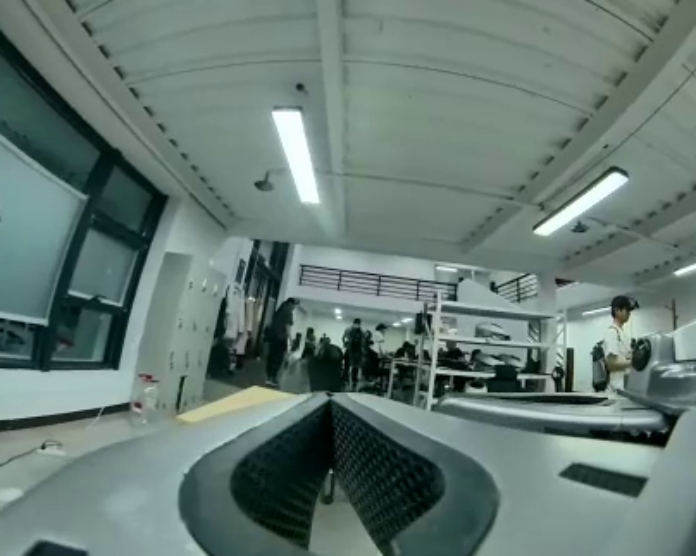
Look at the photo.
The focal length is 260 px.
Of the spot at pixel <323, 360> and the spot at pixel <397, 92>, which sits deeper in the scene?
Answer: the spot at pixel <323, 360>
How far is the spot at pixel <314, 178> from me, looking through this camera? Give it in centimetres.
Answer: 211 cm
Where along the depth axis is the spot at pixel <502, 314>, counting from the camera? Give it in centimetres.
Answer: 333 cm
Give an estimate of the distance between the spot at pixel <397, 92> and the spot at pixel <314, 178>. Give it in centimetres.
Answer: 94 cm
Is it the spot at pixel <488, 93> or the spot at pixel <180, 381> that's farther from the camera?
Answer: the spot at pixel <180, 381>
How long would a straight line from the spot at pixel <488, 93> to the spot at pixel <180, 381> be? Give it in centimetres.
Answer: 388 cm
